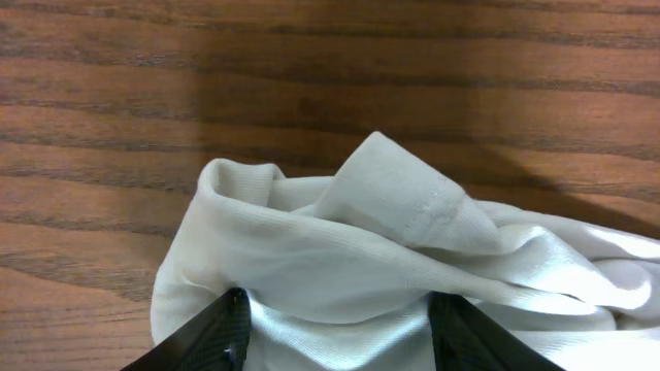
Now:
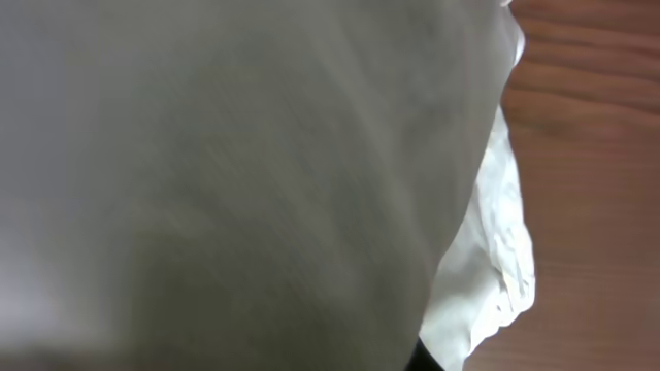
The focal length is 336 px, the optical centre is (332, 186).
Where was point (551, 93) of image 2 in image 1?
[121, 228]
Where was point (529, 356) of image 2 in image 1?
out of view
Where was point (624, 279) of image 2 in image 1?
out of view
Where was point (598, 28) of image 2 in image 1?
[166, 115]
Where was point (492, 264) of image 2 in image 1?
out of view
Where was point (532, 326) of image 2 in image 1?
out of view
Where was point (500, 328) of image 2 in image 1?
out of view
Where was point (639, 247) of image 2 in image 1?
out of view
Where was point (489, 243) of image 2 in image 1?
out of view
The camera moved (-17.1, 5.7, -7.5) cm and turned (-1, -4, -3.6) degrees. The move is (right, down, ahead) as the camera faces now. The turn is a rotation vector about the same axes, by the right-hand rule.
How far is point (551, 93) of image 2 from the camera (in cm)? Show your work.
Same point in image 1: (121, 228)
Lens distortion: small
Corrected for the turn = (121, 228) rotated by (1, 4, 3.6) degrees = (151, 208)
Shift in x = 151 - 551 = -400 px
Pixels from centre = 151 - 332 = -181 px
Depth = (focal length * move right - pixels from centre * move ahead) / shift = (336 * (-17.1) - (-181) * (-7.5)) / (-400) = (-5745.6 - 1357.5) / (-400) = -7103.1 / (-400) = 17.8 cm
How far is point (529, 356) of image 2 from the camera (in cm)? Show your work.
Same point in image 1: out of view, so can't triangulate
Depth ≈ 21.9 cm
